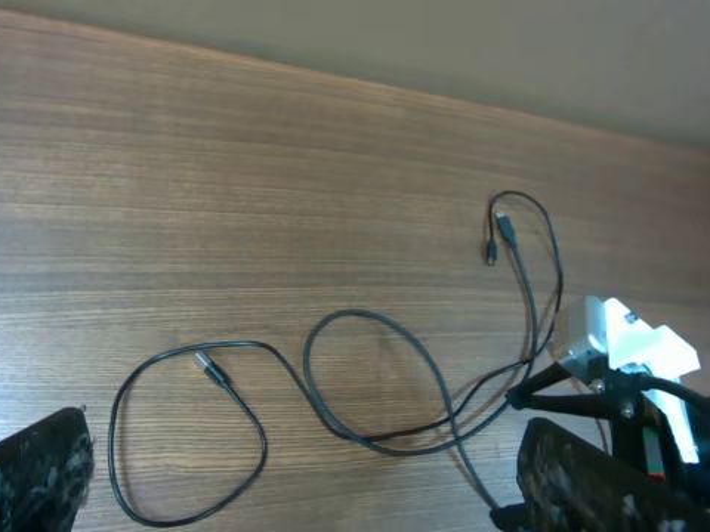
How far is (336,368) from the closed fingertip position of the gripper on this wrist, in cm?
29.4

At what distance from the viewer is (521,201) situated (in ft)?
1.75

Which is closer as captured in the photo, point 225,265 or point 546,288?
point 225,265

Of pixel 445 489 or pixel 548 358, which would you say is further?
pixel 548 358

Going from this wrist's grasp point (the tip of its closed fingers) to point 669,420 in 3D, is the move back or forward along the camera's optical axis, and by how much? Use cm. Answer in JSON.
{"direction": "forward", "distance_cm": 16.0}

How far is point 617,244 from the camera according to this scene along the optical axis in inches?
22.30

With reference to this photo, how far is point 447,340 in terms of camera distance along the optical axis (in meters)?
0.43

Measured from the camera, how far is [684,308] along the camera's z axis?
0.57 m

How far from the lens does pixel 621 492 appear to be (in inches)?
2.73

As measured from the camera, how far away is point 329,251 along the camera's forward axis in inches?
16.61

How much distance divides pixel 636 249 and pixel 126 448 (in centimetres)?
56.2

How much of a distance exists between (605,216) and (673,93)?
18.0 centimetres

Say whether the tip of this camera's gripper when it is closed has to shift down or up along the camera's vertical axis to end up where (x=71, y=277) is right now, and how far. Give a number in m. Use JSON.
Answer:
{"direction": "up", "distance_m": 0.026}

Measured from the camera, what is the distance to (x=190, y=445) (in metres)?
0.32

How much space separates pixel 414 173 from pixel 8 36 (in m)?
0.39

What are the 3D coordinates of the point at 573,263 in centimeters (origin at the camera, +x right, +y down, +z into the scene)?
(22.9, -0.2, 52.9)

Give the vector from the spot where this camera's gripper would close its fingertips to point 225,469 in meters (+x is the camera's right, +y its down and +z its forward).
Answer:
(-0.081, 0.108, 0.232)

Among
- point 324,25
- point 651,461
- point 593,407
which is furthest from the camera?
point 324,25

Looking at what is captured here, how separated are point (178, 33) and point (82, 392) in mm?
337

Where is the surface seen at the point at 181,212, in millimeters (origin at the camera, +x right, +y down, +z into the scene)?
(-143, -44, 383)

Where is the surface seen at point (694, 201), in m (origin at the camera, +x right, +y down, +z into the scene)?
(0.434, -0.083, 0.652)

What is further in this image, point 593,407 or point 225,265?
point 225,265

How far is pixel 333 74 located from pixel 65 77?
25.4 cm

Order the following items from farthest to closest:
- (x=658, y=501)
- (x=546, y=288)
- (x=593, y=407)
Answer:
(x=546, y=288), (x=593, y=407), (x=658, y=501)

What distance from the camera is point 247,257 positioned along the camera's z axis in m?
0.39

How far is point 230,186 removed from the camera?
1.340 feet

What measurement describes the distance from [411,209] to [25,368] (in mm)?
348
